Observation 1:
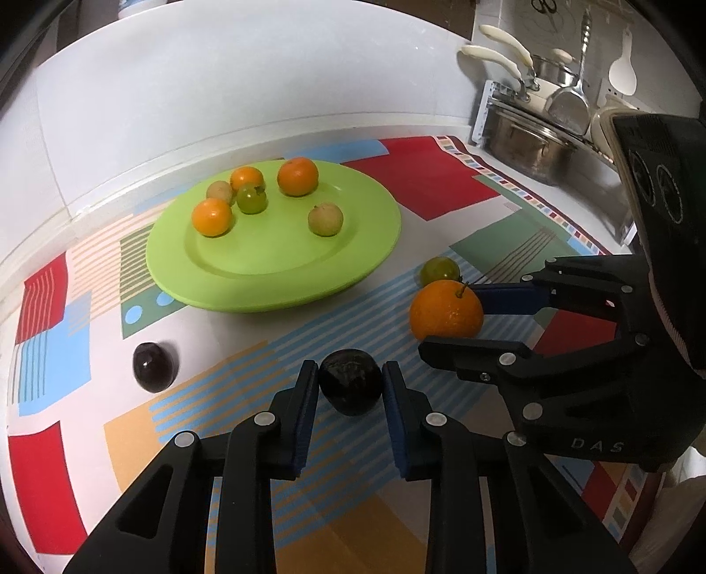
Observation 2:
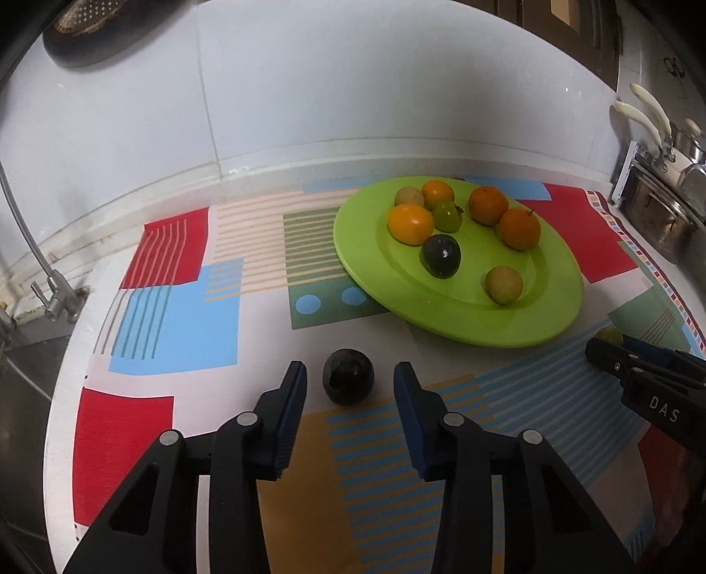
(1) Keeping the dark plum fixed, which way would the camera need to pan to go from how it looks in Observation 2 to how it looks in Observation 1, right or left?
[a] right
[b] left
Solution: a
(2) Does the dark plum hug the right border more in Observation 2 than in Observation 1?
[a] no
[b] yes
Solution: b
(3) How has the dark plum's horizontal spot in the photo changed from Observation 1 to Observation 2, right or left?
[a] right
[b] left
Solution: a
